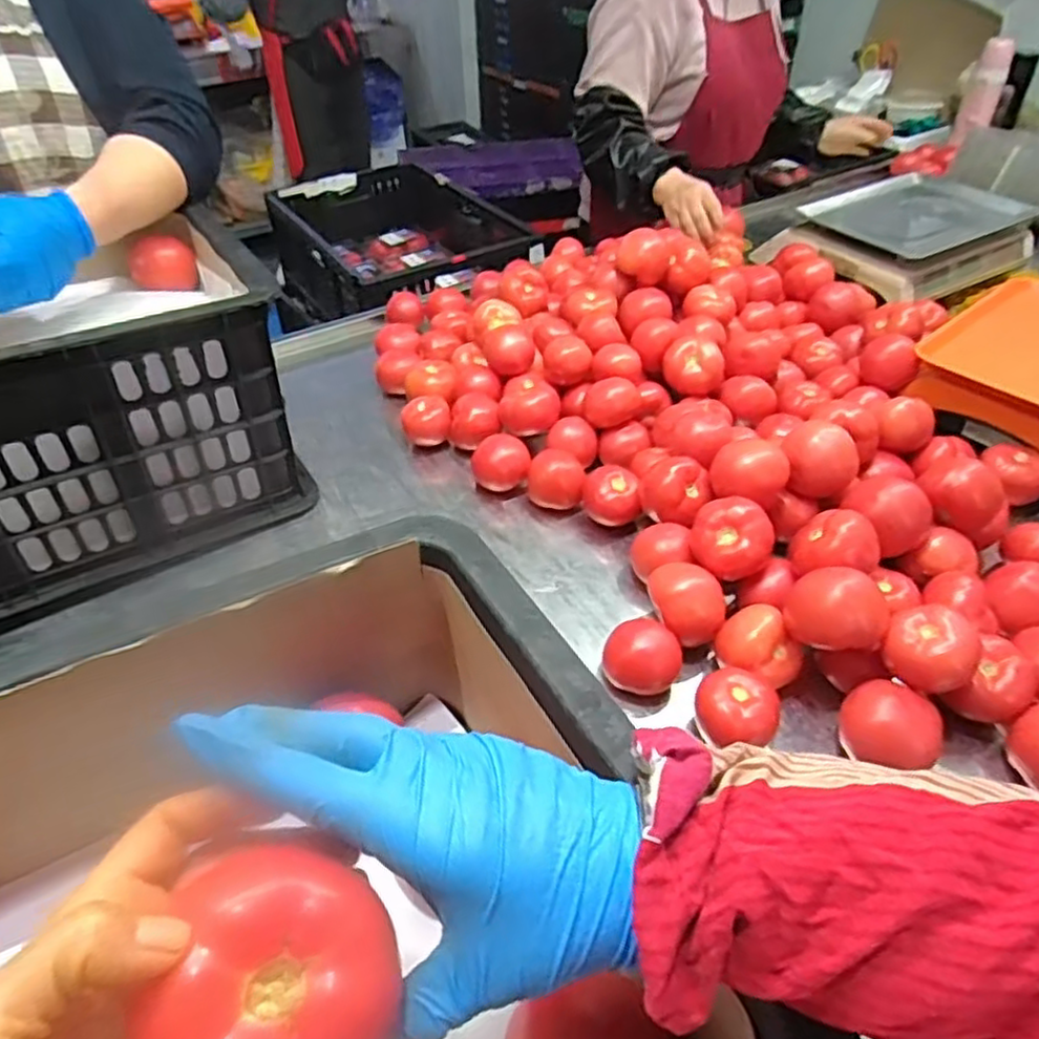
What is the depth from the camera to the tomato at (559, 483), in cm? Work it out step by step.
Opposite edges: (555, 448), (555, 511)
True span across the view ≈ 7.2 cm
Span in pixels = 511 - 448 = 63 px
Focal length ≈ 710 px
Depth = focal length * true span / span in pixels = 710 * 7.2 / 63 = 81.1 cm
